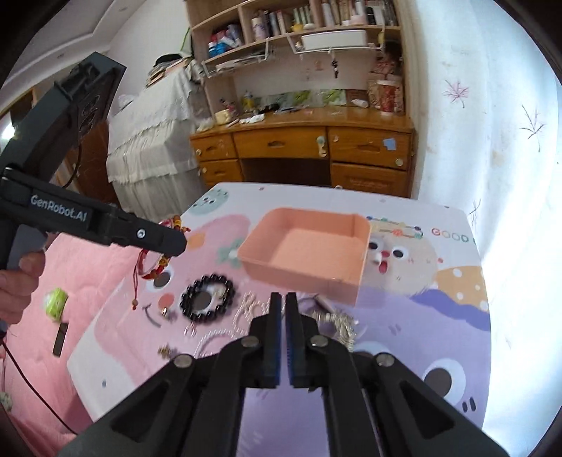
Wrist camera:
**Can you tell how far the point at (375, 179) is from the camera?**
32.0 in.

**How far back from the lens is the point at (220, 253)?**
14.9 in.

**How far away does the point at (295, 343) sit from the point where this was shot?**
3.1 in.

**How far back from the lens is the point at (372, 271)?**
11.5 in.

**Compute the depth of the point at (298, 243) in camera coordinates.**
14.2 in.

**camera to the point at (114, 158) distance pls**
61.3 in.

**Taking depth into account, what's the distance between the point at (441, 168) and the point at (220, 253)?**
20.2 in.

